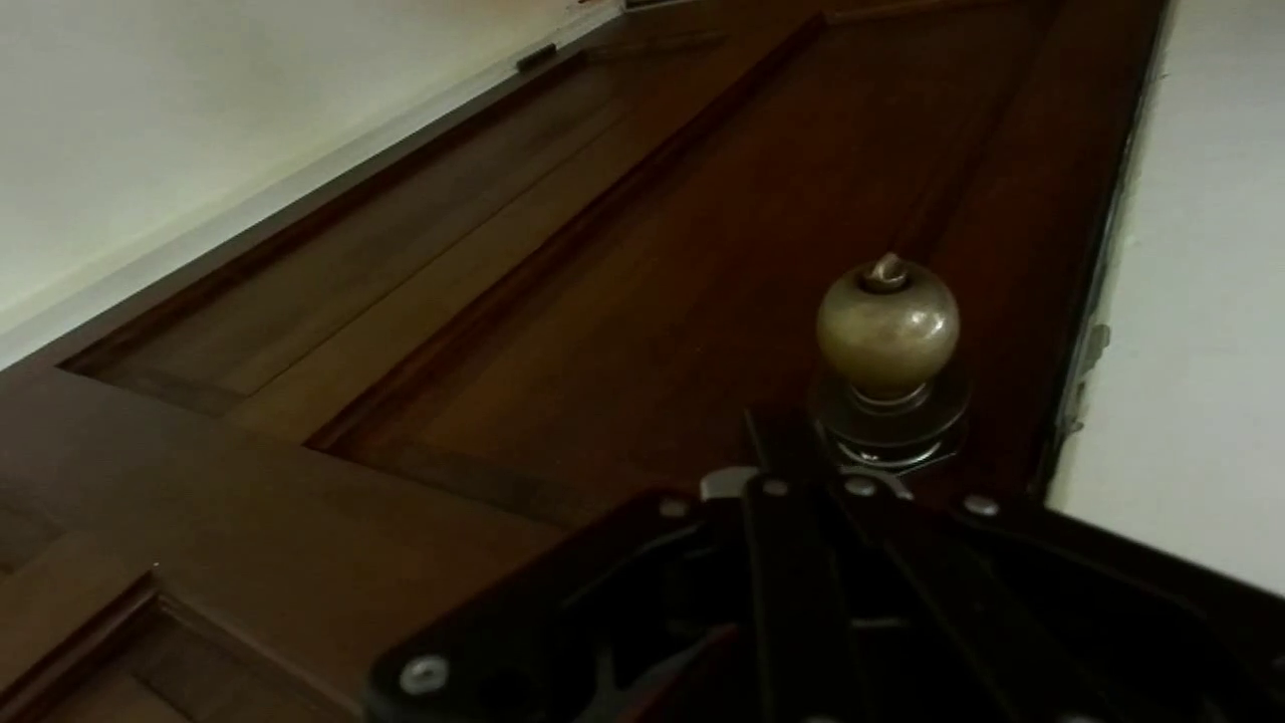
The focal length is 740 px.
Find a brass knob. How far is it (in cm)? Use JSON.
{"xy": [889, 312], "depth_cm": 26.7}
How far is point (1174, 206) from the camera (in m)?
0.336
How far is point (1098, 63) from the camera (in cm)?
60.4
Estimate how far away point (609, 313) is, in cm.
50.1
